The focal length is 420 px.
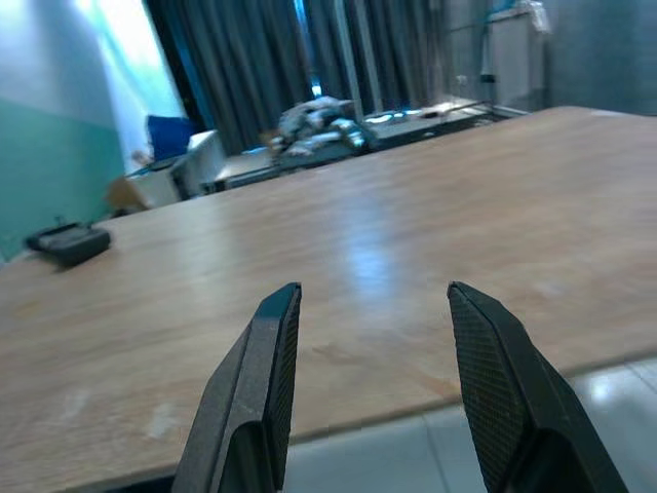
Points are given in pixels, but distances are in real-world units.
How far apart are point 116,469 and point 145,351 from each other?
12.7cm

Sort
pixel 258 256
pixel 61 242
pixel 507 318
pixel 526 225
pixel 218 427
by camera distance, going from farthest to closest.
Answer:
pixel 61 242, pixel 258 256, pixel 526 225, pixel 507 318, pixel 218 427

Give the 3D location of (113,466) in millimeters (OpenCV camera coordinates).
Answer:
(-131, 137, 253)

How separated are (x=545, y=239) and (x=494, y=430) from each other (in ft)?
1.11

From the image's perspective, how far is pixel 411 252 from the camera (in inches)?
16.24

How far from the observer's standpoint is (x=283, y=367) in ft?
0.26

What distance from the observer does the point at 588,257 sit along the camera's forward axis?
0.33m

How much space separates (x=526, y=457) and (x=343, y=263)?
0.36 m

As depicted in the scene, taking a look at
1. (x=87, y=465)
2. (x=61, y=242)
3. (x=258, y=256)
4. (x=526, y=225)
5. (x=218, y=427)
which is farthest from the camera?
(x=61, y=242)

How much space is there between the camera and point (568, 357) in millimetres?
242

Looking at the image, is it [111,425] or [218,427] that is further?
[111,425]

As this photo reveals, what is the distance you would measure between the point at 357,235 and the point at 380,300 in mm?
145

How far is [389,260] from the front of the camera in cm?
40.7

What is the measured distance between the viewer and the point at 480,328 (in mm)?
86

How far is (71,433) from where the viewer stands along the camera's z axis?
0.29m

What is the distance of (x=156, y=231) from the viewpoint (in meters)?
0.72

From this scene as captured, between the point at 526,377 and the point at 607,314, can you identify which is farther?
the point at 607,314

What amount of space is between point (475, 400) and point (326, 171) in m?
0.77

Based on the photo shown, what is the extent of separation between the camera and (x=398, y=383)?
255 millimetres

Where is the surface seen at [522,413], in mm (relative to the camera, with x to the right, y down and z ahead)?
(31, 27, 66)

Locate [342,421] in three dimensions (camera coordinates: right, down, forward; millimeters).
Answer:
(8, 103, 239)

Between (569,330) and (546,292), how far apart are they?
46mm

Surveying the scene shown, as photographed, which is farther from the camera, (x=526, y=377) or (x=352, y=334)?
(x=352, y=334)
